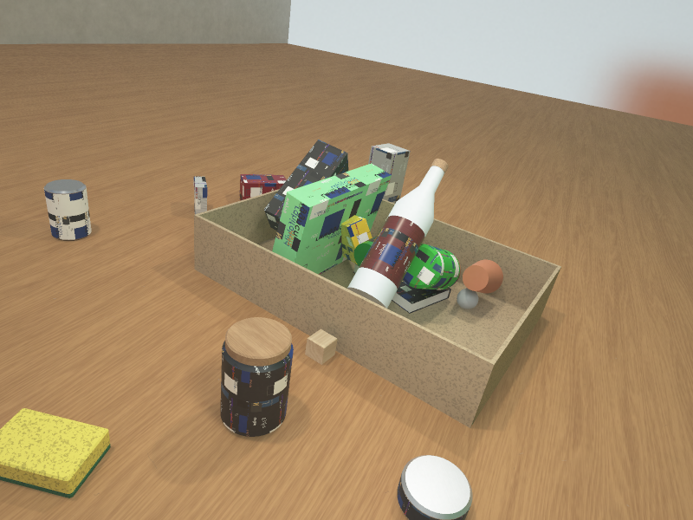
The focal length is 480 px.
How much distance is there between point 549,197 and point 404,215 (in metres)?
1.129

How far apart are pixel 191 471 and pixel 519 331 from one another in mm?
507

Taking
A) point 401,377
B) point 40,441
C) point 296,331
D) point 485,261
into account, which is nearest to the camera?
point 40,441

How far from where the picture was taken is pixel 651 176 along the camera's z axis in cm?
226.8

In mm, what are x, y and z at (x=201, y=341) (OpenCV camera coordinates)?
(-236, 132, 774)

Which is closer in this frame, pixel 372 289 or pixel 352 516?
pixel 352 516

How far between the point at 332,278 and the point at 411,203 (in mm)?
263

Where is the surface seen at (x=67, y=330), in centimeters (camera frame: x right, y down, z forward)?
(-44.0, 11.1, 75.0)

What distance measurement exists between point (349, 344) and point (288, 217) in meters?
0.245

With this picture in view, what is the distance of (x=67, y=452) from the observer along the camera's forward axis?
0.531 metres

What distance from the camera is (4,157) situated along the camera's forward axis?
132.9 centimetres

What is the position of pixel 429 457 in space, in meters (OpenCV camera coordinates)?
(0.103, 0.245, 0.592)

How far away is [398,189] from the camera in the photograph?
4.042ft

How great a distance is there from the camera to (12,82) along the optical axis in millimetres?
2074

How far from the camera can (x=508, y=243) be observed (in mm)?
1311

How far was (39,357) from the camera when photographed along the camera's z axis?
0.692m

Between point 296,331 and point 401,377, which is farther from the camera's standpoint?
point 296,331

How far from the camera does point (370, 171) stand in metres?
0.996

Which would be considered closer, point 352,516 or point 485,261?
point 352,516

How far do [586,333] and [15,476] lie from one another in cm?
96.0

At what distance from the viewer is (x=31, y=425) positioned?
55.4cm

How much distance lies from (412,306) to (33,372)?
2.057 ft

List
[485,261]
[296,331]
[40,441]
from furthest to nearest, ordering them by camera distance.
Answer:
[485,261], [296,331], [40,441]
